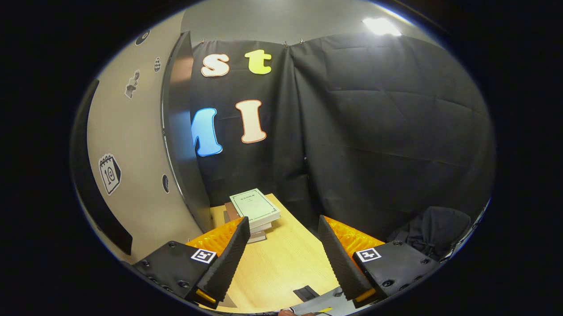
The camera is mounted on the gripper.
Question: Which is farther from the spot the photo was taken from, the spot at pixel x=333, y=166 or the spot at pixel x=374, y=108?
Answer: The spot at pixel x=333, y=166, I'd say.

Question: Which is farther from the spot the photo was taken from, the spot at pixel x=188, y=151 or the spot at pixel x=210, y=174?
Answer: The spot at pixel x=210, y=174, I'd say.

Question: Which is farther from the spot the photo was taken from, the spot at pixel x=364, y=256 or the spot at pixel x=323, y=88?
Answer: The spot at pixel x=323, y=88, I'd say.

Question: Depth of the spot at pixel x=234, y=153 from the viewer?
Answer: Roughly 81.7 cm from the viewpoint.

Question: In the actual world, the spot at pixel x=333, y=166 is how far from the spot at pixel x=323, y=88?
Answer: Straight line: 54.4 cm.

